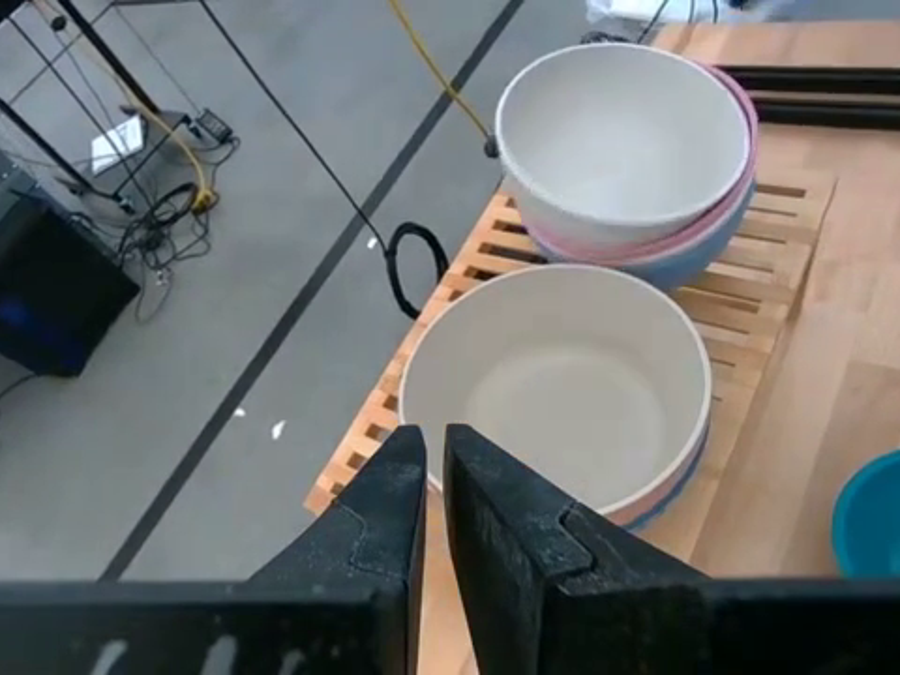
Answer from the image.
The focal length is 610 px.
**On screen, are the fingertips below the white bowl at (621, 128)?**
Yep.

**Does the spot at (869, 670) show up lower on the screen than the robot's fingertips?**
Yep.

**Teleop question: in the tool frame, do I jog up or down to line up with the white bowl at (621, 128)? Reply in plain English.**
In the tool frame, the vertical direction toward the white bowl at (621, 128) is up.

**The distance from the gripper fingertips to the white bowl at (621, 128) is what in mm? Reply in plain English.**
The gap from the gripper tips to the white bowl at (621, 128) is around 368 mm.

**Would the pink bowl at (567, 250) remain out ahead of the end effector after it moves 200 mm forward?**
Yep.

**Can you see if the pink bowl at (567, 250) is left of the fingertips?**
Nope.

